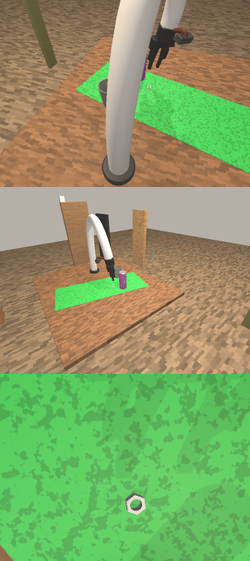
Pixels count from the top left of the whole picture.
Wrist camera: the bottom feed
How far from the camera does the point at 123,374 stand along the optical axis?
0.726ft

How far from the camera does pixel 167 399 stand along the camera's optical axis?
0.229 meters

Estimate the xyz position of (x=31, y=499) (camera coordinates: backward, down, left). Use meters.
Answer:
(-0.225, 0.022, 0.064)

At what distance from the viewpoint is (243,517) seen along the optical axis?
0.255m

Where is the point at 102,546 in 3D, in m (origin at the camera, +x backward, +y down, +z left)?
(-0.240, 0.059, 0.016)

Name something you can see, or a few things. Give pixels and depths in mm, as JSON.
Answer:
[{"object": "nut", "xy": [138, 507], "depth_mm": 236}]

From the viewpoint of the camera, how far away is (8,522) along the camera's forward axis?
224 mm

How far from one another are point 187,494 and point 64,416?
0.341 feet

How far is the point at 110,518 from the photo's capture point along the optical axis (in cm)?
23.7

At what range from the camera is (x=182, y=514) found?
0.246 meters

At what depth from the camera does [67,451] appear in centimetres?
22.3

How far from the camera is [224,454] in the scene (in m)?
0.244

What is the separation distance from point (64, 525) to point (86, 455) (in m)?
0.052
